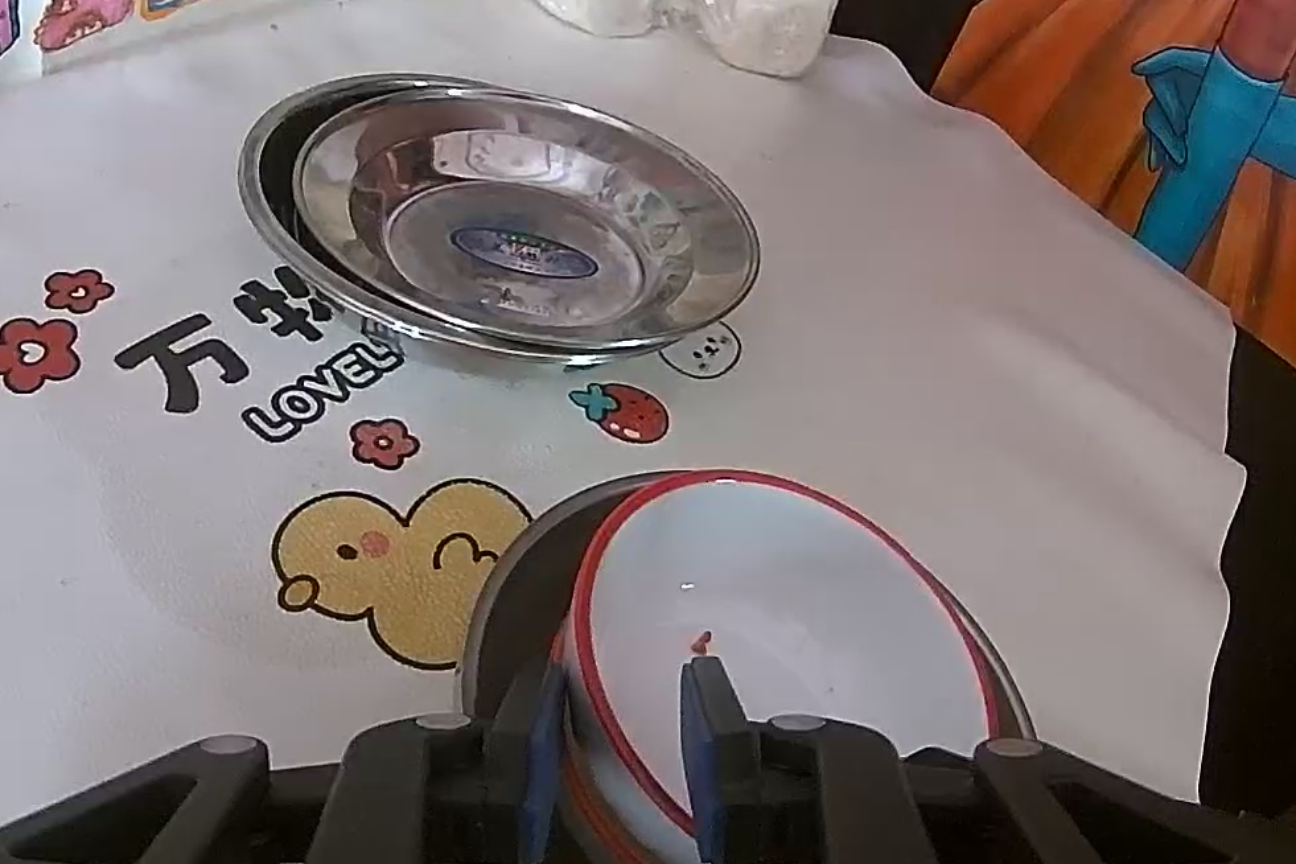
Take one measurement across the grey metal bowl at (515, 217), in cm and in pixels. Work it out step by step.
Actual size ≈ 15.5 cm
Opposite edges: (292, 174), (757, 267)
Size in the image = sqrt((757 - 292)^2 + (267 - 174)^2) = 474 px
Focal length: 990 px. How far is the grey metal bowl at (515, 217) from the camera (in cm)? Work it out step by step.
Distance from the camera = focal length * actual size / size in the image = 990 * 15.5 / 474 = 32.4 cm
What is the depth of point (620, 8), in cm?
52.2
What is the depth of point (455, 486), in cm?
26.3
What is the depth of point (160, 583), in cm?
21.0
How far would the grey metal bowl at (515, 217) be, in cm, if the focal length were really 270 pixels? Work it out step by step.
Distance from the camera = focal length * actual size / size in the image = 270 * 15.5 / 474 = 8.8 cm
